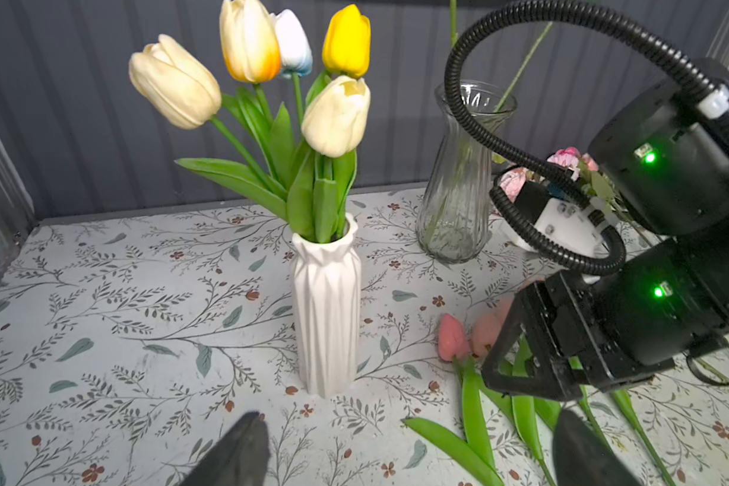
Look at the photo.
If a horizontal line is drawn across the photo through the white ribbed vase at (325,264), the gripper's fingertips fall below it.
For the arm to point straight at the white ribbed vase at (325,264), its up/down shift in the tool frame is 9 cm down.
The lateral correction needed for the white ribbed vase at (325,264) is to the left.
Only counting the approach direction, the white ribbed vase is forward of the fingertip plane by 19 cm.
